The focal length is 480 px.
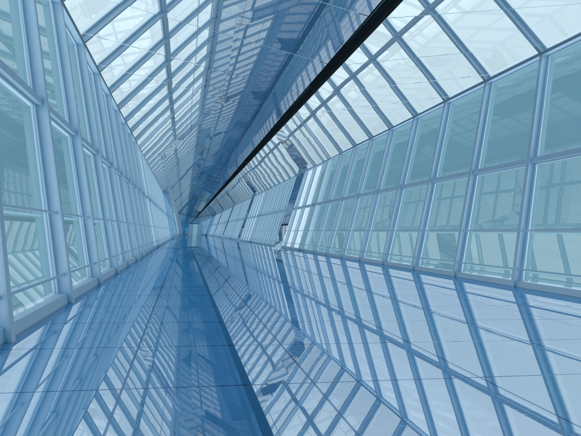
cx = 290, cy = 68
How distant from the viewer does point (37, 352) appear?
10.2 ft

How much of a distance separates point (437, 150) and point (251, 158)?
8.87 m

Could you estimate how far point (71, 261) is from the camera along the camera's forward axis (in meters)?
15.7

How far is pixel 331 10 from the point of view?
21.4 feet

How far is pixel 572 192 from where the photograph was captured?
4192 cm

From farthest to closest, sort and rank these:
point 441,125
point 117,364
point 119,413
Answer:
point 441,125
point 117,364
point 119,413

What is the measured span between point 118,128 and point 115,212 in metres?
4.90

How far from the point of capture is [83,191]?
7.45 meters

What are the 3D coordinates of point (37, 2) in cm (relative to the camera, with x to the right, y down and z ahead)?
(-1658, -430, 3145)

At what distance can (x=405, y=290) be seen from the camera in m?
7.33

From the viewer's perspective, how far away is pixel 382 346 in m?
3.57

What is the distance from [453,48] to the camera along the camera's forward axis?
8504 mm

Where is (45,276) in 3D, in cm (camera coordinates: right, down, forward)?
(-874, 740, 1710)

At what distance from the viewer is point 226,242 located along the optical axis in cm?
3942

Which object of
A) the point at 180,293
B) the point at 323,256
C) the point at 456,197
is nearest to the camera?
the point at 180,293

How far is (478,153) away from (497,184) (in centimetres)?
3131

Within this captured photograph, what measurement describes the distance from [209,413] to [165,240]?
22.1m

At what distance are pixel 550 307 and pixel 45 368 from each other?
567 cm

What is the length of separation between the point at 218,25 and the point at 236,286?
13.2 ft

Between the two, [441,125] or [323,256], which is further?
[323,256]

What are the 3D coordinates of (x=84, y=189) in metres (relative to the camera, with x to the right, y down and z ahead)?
(-3.19, 1.89, 7.45)

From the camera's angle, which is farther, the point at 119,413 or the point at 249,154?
the point at 249,154

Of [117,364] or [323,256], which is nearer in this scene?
[117,364]
